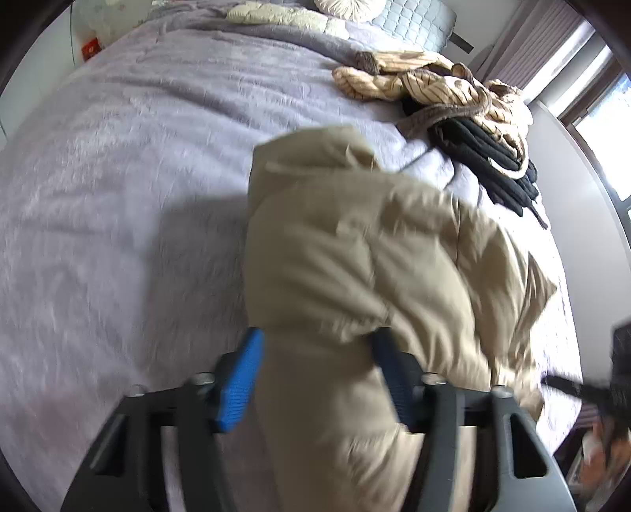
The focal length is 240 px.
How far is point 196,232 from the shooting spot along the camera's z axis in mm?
226

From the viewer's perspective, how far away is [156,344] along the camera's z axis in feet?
0.554

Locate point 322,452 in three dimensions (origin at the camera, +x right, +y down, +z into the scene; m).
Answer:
(0.002, 0.096, 0.099)

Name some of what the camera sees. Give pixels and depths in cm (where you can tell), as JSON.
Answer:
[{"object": "beige padded jacket", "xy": [355, 244]}, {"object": "lilac bedspread", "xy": [118, 177], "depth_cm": 23.1}, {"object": "black garment", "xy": [475, 155], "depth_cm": 42.6}]

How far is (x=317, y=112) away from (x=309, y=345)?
41.0cm

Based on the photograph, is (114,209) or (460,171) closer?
(114,209)

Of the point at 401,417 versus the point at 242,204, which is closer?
the point at 401,417

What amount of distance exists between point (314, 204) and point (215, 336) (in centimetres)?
13.4

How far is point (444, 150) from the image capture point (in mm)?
433

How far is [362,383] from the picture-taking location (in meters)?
0.115

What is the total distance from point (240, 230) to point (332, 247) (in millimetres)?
132

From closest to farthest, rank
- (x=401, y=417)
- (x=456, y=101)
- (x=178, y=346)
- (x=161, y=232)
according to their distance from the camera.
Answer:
1. (x=401, y=417)
2. (x=178, y=346)
3. (x=161, y=232)
4. (x=456, y=101)

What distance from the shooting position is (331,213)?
0.153 metres

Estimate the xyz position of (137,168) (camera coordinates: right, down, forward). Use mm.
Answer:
(-248, -136, 244)

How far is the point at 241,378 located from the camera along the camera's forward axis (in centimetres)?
8.2

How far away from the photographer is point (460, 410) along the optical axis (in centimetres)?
5.7

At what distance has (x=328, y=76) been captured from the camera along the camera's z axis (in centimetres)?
49.2

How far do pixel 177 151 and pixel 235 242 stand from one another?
185 millimetres
